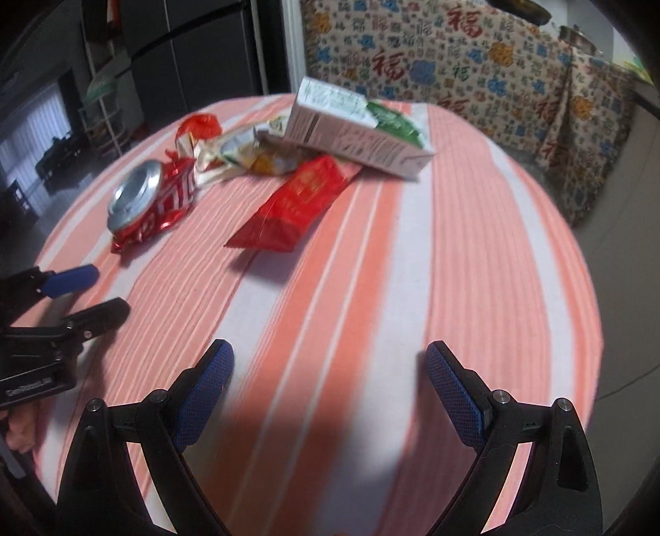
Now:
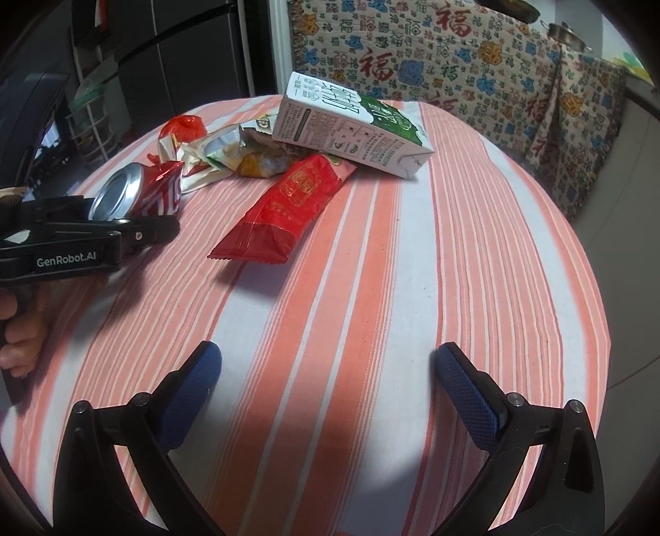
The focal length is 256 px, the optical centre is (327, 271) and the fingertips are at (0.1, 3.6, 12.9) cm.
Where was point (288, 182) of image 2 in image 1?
[297, 180]
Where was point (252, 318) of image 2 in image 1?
[260, 302]
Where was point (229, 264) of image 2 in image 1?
[243, 253]
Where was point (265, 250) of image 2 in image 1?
[275, 241]
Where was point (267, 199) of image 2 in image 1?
[278, 196]
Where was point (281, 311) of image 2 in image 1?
[286, 297]
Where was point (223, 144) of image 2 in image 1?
[238, 144]
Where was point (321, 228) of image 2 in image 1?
[326, 223]
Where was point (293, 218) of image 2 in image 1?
[301, 214]
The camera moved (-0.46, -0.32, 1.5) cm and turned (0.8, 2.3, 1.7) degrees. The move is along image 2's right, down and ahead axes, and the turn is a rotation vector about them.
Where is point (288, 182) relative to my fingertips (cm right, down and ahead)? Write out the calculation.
Same point in image 1: (297, 180)
Lens distortion: small
Corrected for the turn = (297, 180) rotated by (-0.8, -2.3, -1.7) degrees = (284, 185)
Shift in x = 284 - 288 = -4 px, too small to triangulate
Estimated depth ≈ 13.8 cm
Right of the camera ≈ -2.2 cm
Down from the camera ≈ -5.1 cm
From the fingertips = (right, down, depth) - fingertips = (-2.2, -5.1, 13.8) - (0.1, 3.6, 12.9) = (-2.3, -8.7, 0.9) cm
Would the fingertips close on that exact spot? no
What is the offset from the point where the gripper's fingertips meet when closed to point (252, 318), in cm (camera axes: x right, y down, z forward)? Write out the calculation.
Same point in image 1: (260, 302)
Lens distortion: too large to triangulate
Estimated depth ≈ 12.1 cm
Right of the camera ≈ -3.7 cm
Down from the camera ≈ 2.3 cm
From the fingertips = (right, down, depth) - fingertips = (-3.7, 2.3, 12.1) - (0.1, 3.6, 12.9) = (-3.8, -1.3, -0.8) cm
Would the fingertips close on that exact spot? maybe
